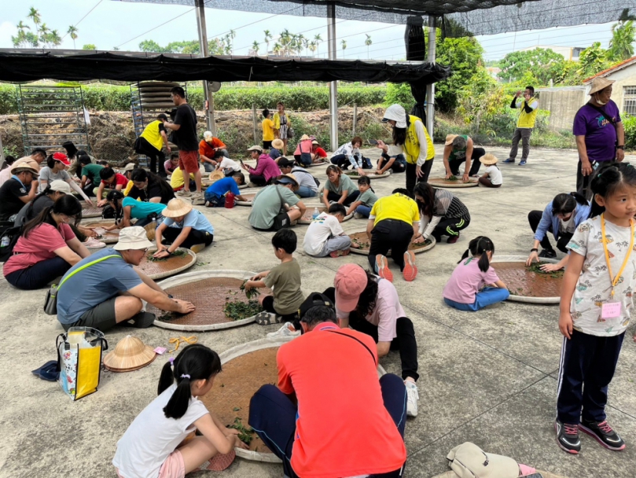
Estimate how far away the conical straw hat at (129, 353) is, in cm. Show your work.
Edges: (104, 356), (156, 356)
Real size ≈ 37.4 cm
Apparent size = 156 − 104 = 52 px
Focal length ≈ 460 px
Depth = focal length × real size / apparent size = 460 × 37.4 / 52 = 330.8 cm
